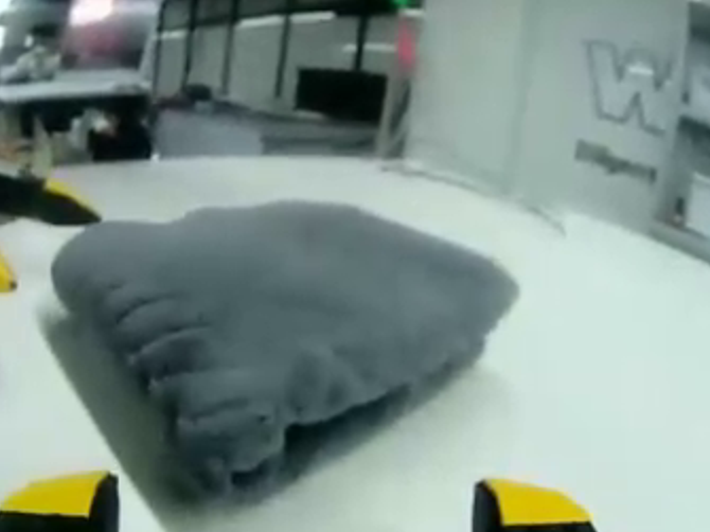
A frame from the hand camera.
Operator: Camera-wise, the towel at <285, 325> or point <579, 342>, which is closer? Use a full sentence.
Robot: Between the towel at <285, 325> and point <579, 342>, the lens is nearest to the towel at <285, 325>.
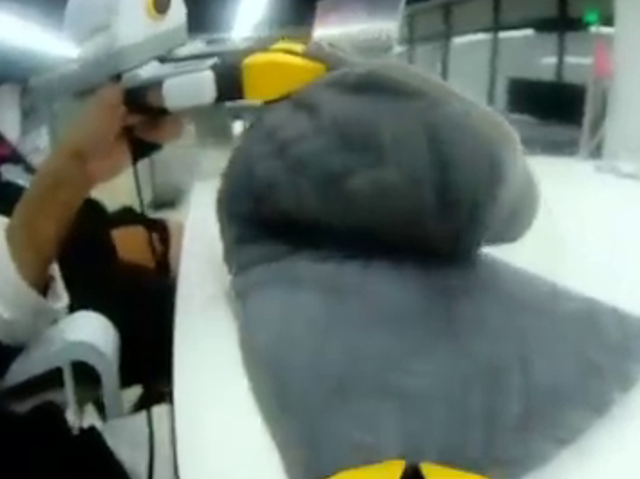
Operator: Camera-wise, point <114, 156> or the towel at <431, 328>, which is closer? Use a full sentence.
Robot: Between point <114, 156> and the towel at <431, 328>, the lens is nearest to the towel at <431, 328>.
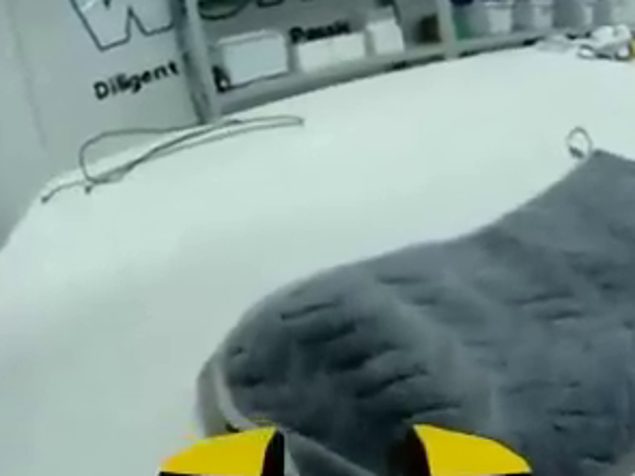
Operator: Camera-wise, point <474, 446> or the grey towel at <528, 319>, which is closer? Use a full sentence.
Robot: Between point <474, 446> and the grey towel at <528, 319>, the lens is nearest to point <474, 446>.
